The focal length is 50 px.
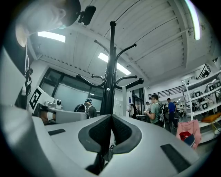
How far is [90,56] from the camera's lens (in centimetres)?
163.8

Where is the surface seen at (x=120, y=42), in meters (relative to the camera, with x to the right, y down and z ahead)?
(0.250, -1.247, 1.144)

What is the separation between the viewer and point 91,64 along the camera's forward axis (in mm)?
2023

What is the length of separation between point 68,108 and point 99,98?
1.751 meters

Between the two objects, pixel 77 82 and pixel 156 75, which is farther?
pixel 77 82

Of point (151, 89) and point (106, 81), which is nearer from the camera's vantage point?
point (106, 81)

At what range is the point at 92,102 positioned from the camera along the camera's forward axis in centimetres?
281.4

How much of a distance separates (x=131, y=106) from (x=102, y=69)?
320.3 centimetres

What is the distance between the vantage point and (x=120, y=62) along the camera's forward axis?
1.751 meters

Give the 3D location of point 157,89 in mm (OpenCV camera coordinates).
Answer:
(5435, 162, 5019)

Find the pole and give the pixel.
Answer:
[109, 86]

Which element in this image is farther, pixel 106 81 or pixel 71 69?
pixel 71 69

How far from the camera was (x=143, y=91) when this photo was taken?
6.310 m

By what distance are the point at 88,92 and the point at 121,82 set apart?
199.4cm

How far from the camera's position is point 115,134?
86mm

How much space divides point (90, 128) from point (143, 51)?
1936mm

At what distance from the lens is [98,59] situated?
173.7 cm

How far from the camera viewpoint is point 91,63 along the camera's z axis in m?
1.914
